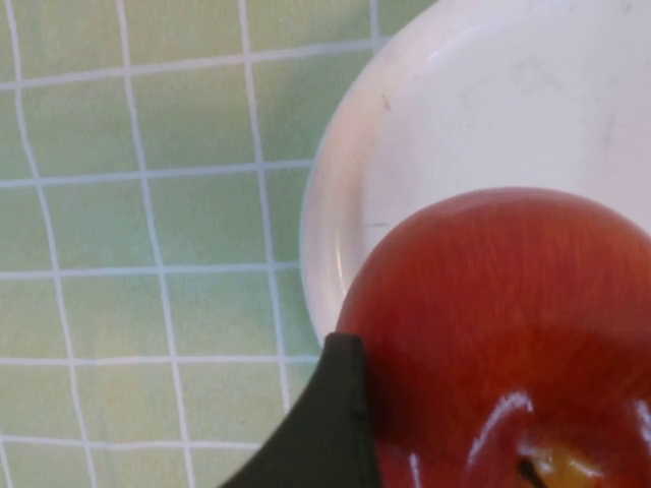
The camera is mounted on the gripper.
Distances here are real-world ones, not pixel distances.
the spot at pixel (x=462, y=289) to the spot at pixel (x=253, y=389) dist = 18 centimeters.
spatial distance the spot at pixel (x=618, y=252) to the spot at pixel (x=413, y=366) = 4 centimeters.
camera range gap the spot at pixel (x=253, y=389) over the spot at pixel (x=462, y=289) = 16 centimeters.
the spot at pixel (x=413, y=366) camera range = 10 centimeters.
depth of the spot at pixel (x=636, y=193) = 21 centimeters.
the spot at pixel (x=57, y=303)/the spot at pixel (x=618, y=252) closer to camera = The spot at pixel (x=618, y=252).
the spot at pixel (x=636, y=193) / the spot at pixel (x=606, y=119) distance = 3 centimeters.
